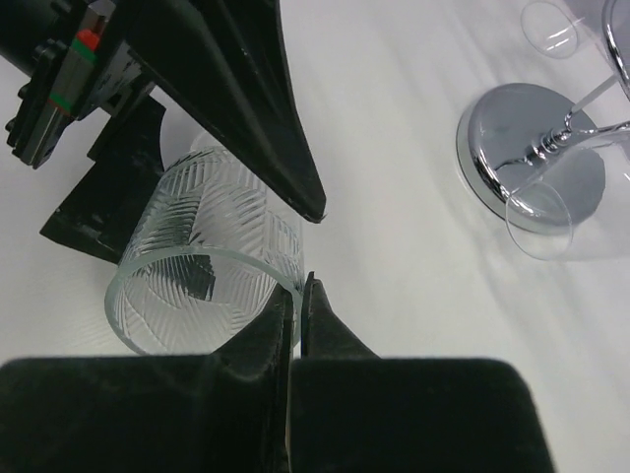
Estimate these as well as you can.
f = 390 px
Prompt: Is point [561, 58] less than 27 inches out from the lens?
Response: Yes.

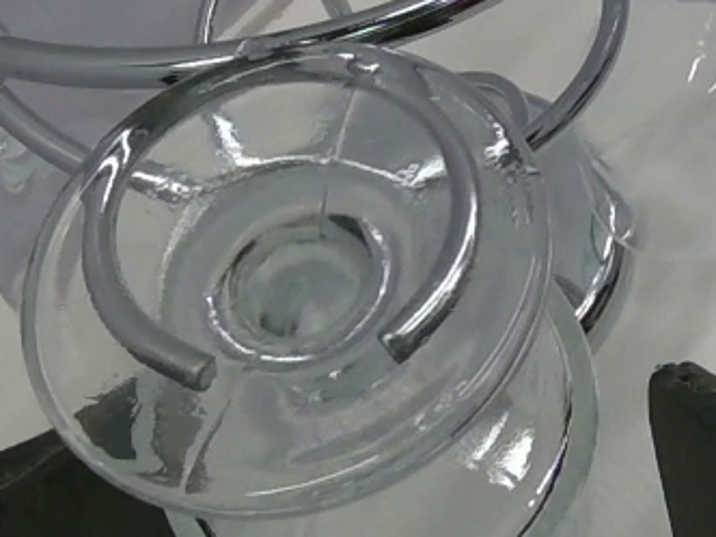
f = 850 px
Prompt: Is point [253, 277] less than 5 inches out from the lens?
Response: Yes.

